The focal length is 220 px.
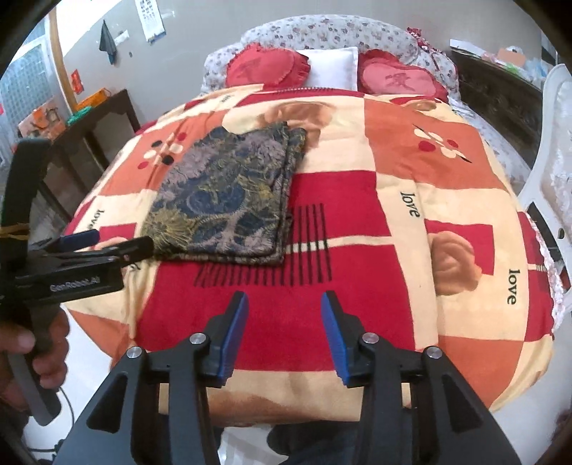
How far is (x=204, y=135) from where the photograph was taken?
432mm

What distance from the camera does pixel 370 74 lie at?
2.285 ft

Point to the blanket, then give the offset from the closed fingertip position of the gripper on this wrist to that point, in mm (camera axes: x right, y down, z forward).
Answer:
[358, 279], offset (69, 2, 76)

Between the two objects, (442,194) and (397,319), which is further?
(442,194)

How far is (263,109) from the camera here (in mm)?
410

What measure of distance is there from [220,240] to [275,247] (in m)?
0.06

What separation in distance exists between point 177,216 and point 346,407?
27.7 centimetres

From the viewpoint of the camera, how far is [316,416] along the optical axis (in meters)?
0.13

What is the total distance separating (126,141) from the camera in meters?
1.56

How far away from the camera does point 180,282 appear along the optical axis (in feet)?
0.75

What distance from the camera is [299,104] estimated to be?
0.39 m

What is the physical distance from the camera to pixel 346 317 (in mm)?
94

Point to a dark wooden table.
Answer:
(89,122)

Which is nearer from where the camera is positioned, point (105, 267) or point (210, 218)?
point (105, 267)

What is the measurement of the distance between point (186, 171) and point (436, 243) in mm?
403

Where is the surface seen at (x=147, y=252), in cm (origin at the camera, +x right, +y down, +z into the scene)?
(-11.1, 1.0, 15.1)

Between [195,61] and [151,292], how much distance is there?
1.59 metres

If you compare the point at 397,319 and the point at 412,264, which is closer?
the point at 397,319

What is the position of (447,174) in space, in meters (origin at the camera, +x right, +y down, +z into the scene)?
(0.290, -0.119, 0.307)
